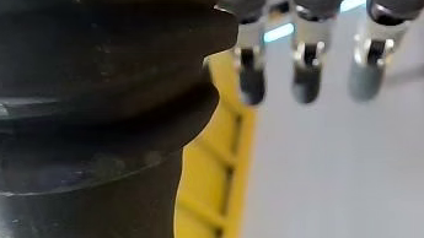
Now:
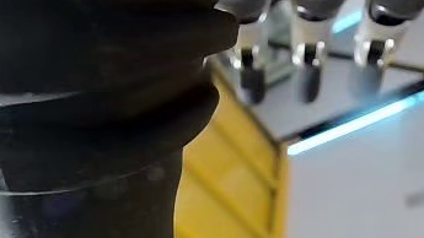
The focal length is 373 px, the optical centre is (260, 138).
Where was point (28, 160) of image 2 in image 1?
on the gripper
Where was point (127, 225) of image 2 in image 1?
on the gripper
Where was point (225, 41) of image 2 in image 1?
on the gripper
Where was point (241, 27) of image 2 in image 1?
on the gripper
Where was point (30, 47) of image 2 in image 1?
on the gripper
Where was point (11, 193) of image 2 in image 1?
on the gripper
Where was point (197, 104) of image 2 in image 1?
on the gripper
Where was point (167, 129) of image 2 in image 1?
on the gripper
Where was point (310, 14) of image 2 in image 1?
on the gripper
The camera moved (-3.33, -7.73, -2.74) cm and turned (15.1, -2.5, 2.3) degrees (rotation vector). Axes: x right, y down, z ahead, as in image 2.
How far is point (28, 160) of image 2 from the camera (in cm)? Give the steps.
Match in image 1: it moves with the camera, so can't triangulate
Depth ≈ 4.8 cm
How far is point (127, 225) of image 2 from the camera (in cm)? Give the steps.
Match in image 1: it moves with the camera, so can't triangulate
Depth ≈ 6.6 cm
